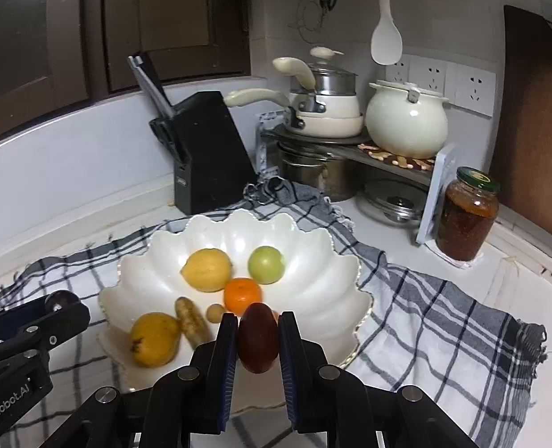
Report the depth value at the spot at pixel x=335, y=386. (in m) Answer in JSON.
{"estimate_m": 0.065}
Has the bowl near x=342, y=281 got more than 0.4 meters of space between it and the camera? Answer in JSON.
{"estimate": false}
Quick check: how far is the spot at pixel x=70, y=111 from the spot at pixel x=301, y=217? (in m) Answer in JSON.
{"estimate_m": 0.502}
